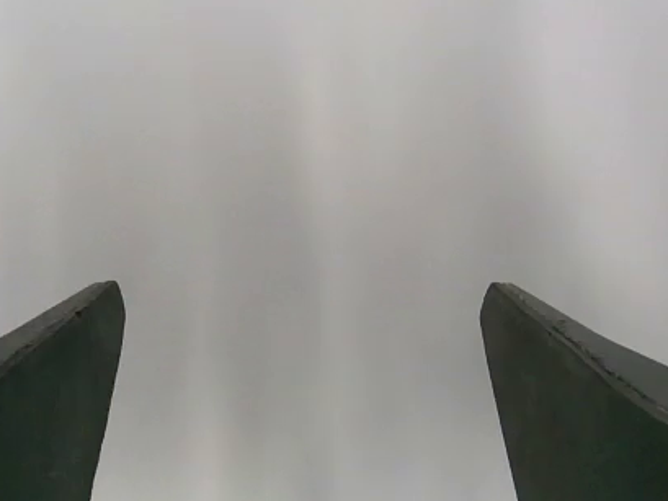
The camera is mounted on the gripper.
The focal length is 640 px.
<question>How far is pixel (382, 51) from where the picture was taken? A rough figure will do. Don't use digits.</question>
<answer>thirty-five centimetres</answer>
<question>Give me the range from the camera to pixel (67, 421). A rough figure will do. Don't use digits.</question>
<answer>eleven centimetres</answer>
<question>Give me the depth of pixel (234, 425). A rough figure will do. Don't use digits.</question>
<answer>twenty-nine centimetres</answer>
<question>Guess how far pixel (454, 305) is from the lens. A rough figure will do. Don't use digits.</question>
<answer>twenty-eight centimetres</answer>
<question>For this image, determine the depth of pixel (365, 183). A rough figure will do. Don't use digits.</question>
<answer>thirty-two centimetres</answer>
